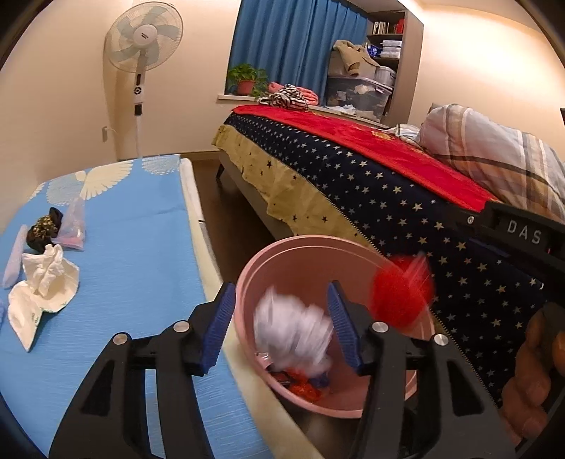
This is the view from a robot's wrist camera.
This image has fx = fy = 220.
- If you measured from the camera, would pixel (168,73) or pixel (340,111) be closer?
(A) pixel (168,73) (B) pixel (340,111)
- A
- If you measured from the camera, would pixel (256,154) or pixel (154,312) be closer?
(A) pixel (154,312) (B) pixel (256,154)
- A
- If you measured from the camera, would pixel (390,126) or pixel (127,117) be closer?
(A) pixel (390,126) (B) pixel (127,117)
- B
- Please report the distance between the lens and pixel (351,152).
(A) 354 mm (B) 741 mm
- A
